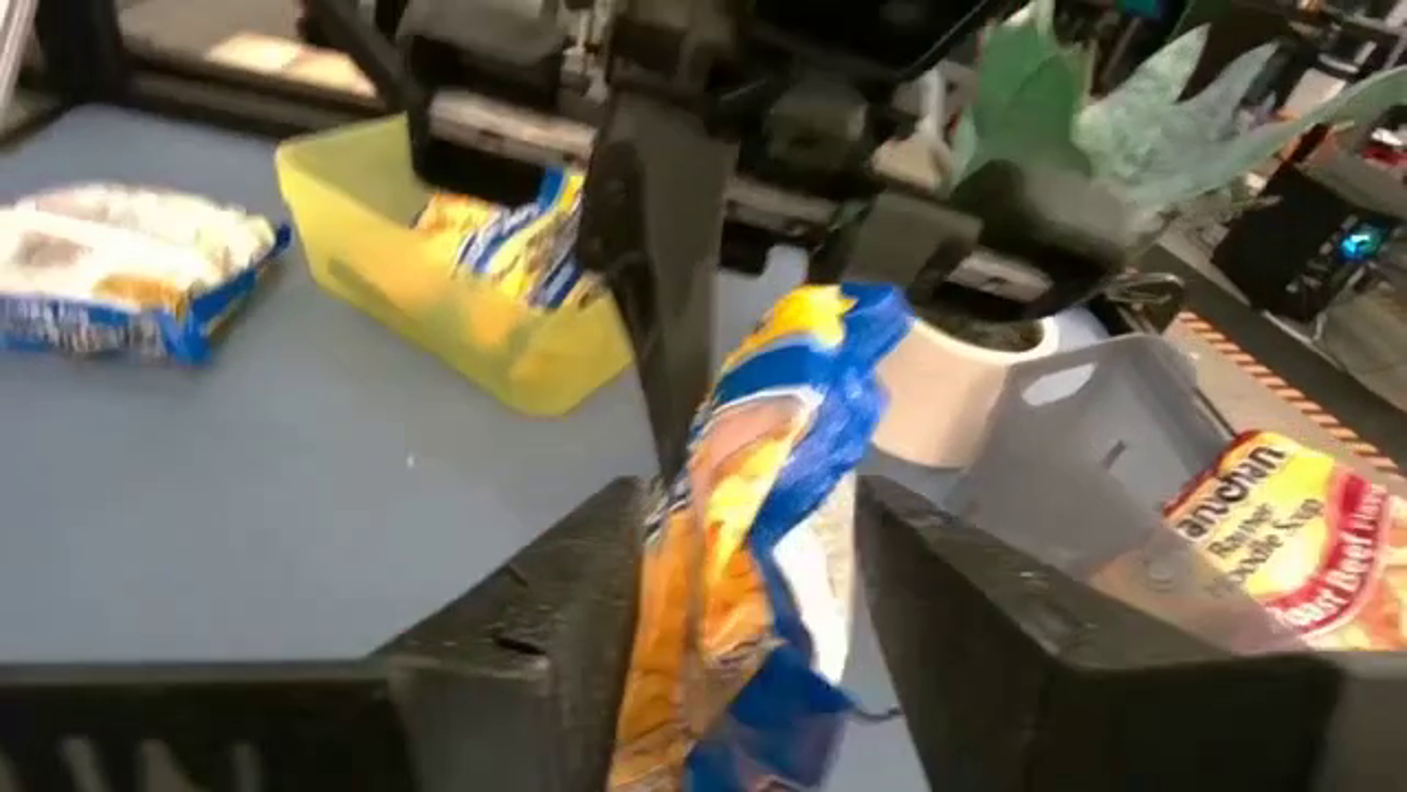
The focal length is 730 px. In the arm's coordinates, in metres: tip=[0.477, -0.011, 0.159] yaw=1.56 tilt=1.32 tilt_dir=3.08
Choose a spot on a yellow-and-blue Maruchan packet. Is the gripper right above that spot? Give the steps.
Yellow-and-blue Maruchan packet: pixel (735, 707)
Spot straight below the gripper: (767, 526)
Error right in the picture ~ -0.002 m
Error up in the picture ~ -0.019 m
Picture right, in the arm's axes = (cos(yaw), sin(yaw)) = (cos(1.56), sin(1.56)) = (0.011, 1.000)
Picture up, in the arm's axes = (-sin(yaw), cos(yaw)) = (-1.000, 0.011)
Move = error right * picture right + error up * picture up = -0.002 * (0.011, 1.000) + (-0.019) * (-1.000, 0.011) = (0.019, -0.002) m
Target = tip + move = (0.477, -0.011) + (0.019, -0.002) = (0.496, -0.013) m
Distance to move = sqrt(0.019**2 + (-0.002)**2) = 0.019 m
Lined up (within 0.02 m)? 0.019 < 0.02, so yes
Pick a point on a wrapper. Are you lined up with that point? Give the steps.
Wrapper: pixel (135, 262)
Spot straight below the gripper: (767, 526)
Error right in the picture ~ -0.233 m
Error up in the picture ~ 0.200 m
Picture right, in the arm's axes = (cos(yaw), sin(yaw)) = (cos(1.56), sin(1.56)) = (0.011, 1.000)
Picture up, in the arm's axes = (-sin(yaw), cos(yaw)) = (-1.000, 0.011)
Move = error right * picture right + error up * picture up = -0.233 * (0.011, 1.000) + 0.200 * (-1.000, 0.011) = (-0.203, -0.231) m
Target = tip + move = (0.477, -0.011) + (-0.203, -0.231) = (0.274, -0.242) m
Distance to move = sqrt((-0.203)**2 + (-0.231)**2) = 0.308 m
Lined up (within 0.02 m)? 0.308 >= 0.02, so no
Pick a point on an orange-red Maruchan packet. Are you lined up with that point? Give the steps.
Orange-red Maruchan packet: pixel (1291, 529)
Spot straight below the gripper: (767, 526)
Error right in the picture ~ 0.257 m
Error up in the picture ~ 0.133 m
Picture right, in the arm's axes = (cos(yaw), sin(yaw)) = (cos(1.56), sin(1.56)) = (0.011, 1.000)
Picture up, in the arm's axes = (-sin(yaw), cos(yaw)) = (-1.000, 0.011)
Move = error right * picture right + error up * picture up = 0.257 * (0.011, 1.000) + 0.133 * (-1.000, 0.011) = (-0.130, 0.258) m
Target = tip + move = (0.477, -0.011) + (-0.130, 0.258) = (0.347, 0.247) m
Distance to move = sqrt((-0.130)**2 + 0.258**2) = 0.289 m
Lined up (within 0.02 m)? 0.289 >= 0.02, so no
